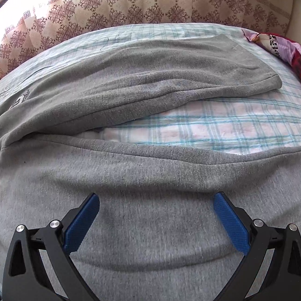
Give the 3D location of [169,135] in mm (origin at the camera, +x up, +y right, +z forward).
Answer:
(16, 20, 148)

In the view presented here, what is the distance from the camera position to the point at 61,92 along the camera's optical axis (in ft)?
0.68

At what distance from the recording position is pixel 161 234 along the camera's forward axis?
0.10m

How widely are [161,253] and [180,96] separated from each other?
161mm

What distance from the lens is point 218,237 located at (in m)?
0.09

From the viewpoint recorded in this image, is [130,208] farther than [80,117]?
No

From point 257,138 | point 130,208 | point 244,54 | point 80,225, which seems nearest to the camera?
point 80,225

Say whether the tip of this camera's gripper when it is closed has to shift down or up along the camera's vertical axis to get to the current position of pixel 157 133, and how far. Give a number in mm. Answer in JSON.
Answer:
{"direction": "up", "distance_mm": 57}

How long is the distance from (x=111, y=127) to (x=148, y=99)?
2.07 inches

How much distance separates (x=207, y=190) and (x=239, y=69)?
20.4cm

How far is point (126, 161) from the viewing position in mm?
128

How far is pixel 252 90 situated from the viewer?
0.511ft

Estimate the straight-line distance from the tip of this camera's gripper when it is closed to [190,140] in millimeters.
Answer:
62

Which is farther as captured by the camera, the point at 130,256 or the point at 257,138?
the point at 257,138

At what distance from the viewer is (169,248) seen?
92 mm

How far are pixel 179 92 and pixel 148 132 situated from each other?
0.204 feet

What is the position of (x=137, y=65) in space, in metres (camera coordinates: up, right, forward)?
(0.140, -0.022, 0.204)

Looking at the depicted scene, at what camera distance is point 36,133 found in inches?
6.00

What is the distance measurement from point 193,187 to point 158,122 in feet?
0.27

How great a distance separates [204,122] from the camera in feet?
0.50

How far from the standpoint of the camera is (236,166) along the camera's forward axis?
10.6 cm

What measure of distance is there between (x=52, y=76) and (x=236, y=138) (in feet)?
1.13

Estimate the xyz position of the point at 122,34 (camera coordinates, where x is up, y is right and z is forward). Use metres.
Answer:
(0.338, -0.085, 0.310)

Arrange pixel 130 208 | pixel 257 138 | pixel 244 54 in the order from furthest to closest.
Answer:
1. pixel 244 54
2. pixel 257 138
3. pixel 130 208

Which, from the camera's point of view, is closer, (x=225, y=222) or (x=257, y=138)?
(x=225, y=222)

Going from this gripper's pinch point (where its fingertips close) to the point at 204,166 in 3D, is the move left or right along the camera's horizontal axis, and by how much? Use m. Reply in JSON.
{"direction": "right", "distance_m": 0.039}

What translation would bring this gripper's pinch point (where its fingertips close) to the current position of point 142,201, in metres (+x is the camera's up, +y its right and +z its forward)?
(-0.004, -0.014, -0.014)
